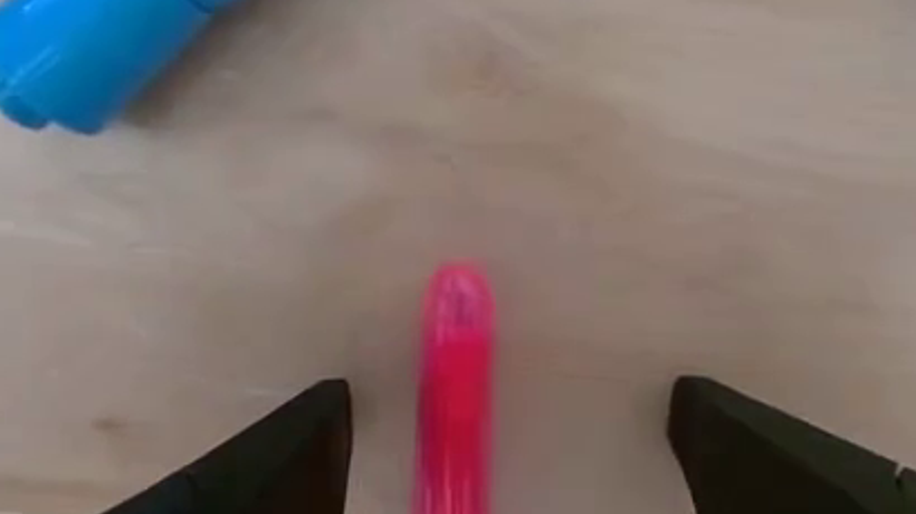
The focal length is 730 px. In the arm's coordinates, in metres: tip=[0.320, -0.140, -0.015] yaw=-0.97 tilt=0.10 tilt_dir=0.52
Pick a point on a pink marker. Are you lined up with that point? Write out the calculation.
Pink marker: at (452, 465)
Spot straight below the gripper: (524, 415)
Offset right in the picture ≈ -0.011 m
Offset up in the picture ≈ -0.005 m
Picture right, in the arm's axes = (cos(yaw), sin(yaw)) = (cos(-0.97), sin(-0.97)) = (0.565, -0.825)
Picture up, in the arm's axes = (-sin(yaw), cos(yaw)) = (0.825, 0.565)
Move = offset right · picture right + offset up · picture up = -0.011 · (0.565, -0.825) + (-0.005) · (0.825, 0.565) = (-0.010, 0.006) m
Goal = tip + move = (0.320, -0.140) + (-0.010, 0.006) = (0.310, -0.134) m
Length of the move = √((-0.010)² + 0.006²) = 0.012 m
Lined up (within 0.02 m)? 0.012 < 0.02, so yes
